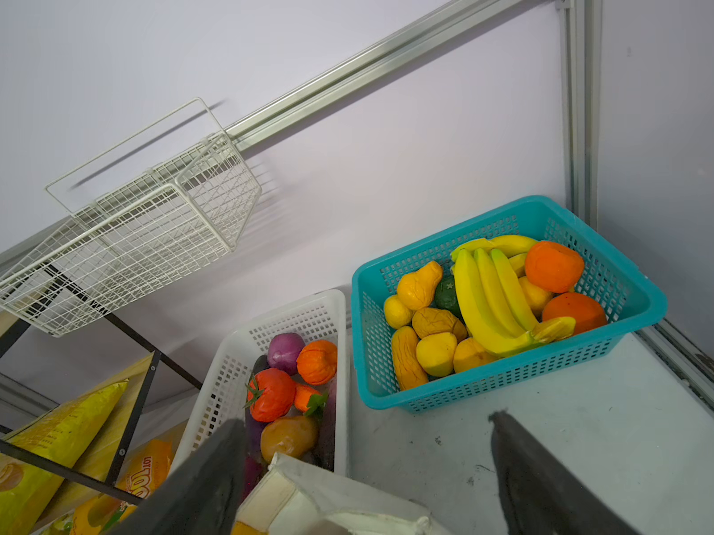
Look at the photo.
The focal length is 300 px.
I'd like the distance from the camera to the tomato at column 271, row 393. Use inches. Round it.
about 18 in
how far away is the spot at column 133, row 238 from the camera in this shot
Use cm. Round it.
about 48 cm
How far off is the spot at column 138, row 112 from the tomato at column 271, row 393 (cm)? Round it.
about 40 cm
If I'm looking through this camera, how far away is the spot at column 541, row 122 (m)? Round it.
about 0.43 m
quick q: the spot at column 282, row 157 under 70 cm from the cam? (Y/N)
Y
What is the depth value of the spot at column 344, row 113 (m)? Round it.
about 0.41 m
